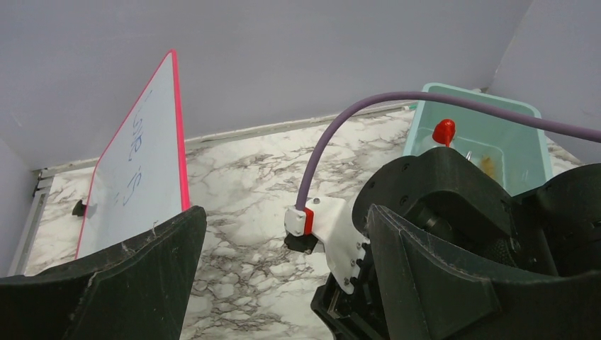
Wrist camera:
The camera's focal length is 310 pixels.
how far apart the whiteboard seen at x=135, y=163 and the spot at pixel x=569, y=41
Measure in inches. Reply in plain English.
About 36.6 inches, straight-line.
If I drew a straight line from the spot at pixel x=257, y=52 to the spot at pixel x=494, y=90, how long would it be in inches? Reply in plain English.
approx 28.6 inches
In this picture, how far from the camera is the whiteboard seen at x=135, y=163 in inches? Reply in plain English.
16.2 inches or so.
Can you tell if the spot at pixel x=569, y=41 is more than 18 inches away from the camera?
yep
